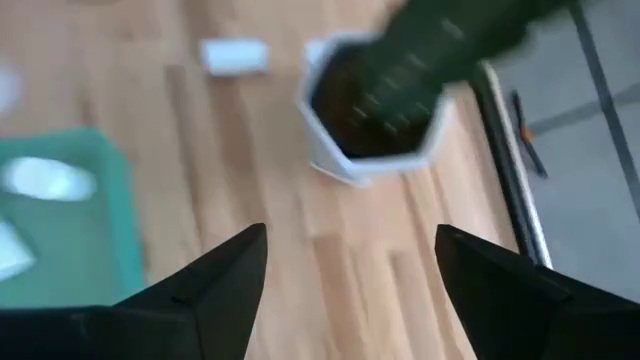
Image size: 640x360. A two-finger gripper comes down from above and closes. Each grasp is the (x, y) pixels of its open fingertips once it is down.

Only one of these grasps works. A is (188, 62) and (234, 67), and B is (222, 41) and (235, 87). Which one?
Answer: B

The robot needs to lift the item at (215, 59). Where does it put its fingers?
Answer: [[201, 61], [273, 65]]

